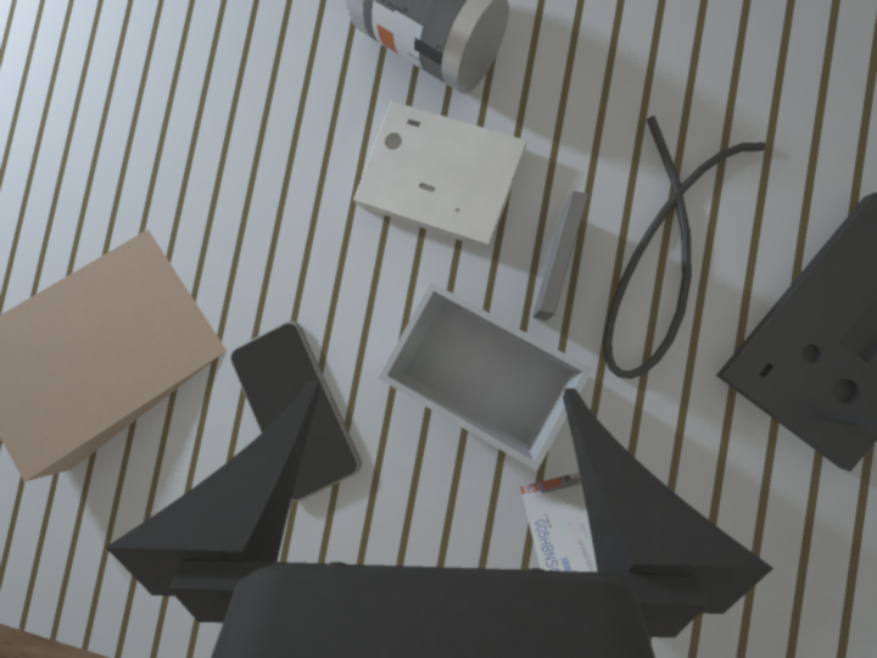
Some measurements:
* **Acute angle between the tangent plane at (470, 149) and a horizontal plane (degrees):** 0
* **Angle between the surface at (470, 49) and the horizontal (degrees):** 89
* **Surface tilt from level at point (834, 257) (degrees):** 0
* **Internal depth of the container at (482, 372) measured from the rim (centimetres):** 5.8
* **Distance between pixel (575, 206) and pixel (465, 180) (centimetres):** 9.4
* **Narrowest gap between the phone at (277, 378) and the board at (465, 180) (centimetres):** 11.5
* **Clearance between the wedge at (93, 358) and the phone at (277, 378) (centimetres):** 0.9
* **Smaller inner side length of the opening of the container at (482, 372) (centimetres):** 6.8
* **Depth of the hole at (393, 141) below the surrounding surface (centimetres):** 0.8
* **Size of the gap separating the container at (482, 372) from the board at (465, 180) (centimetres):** 4.9
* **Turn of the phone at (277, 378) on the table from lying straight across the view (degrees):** 64
